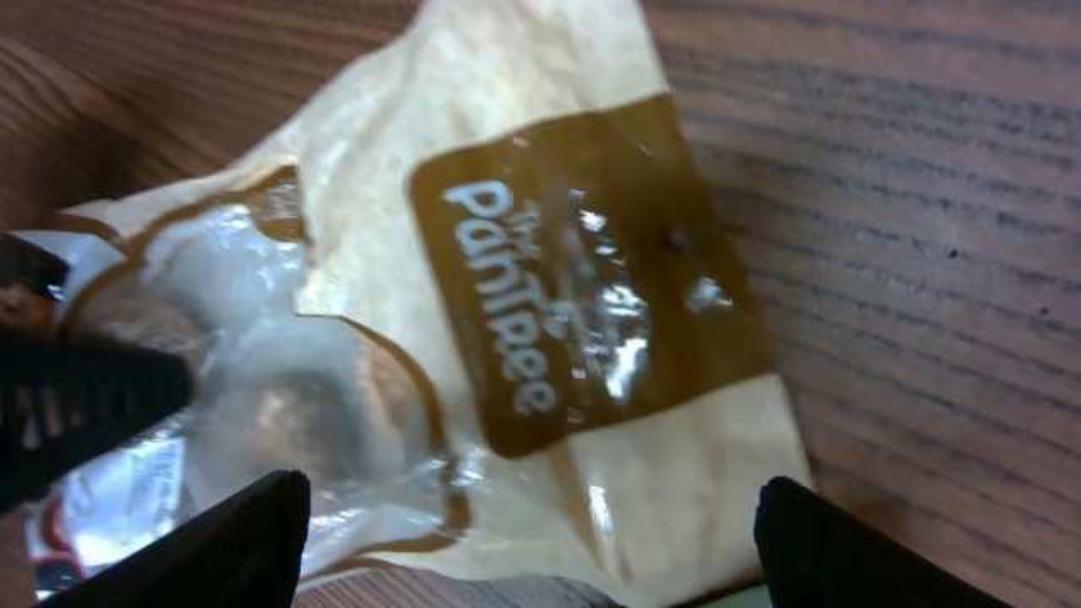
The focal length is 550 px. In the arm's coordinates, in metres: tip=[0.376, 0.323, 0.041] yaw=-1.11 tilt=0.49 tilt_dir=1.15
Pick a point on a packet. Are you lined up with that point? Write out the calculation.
Packet: pixel (441, 289)
Going straight down, the gripper lands at: (591, 435)
Error right in the picture ≈ -0.039 m
Error up in the picture ≈ 0.035 m
Picture right, in the arm's axes = (cos(yaw), sin(yaw)) = (cos(-1.11), sin(-1.11)) = (0.445, -0.896)
Picture up, in the arm's axes = (-sin(yaw), cos(yaw)) = (0.896, 0.445)
Move = error right · picture right + error up · picture up = -0.039 · (0.445, -0.896) + 0.035 · (0.896, 0.445) = (0.014, 0.051) m
New position = tip + move = (0.376, 0.323) + (0.014, 0.051) = (0.390, 0.374) m
Length of the move = √(0.014² + 0.051²) = 0.053 m
Lined up (within 0.02 m)? 0.053 ≥ 0.02, so no
